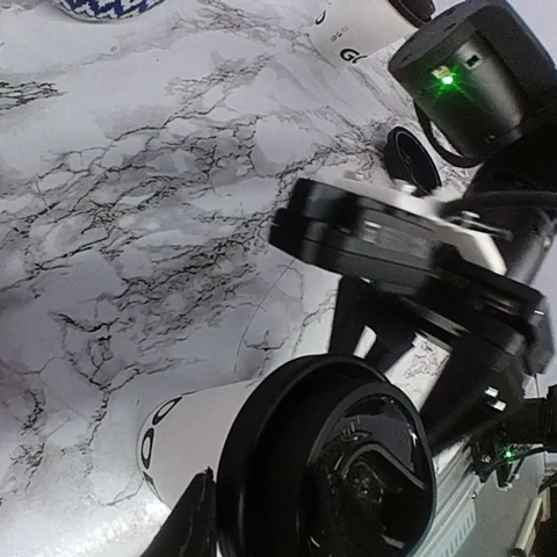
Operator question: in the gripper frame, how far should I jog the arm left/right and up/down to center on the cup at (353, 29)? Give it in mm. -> 85 mm right, 182 mm up
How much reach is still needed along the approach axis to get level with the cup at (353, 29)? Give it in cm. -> 33.2 cm
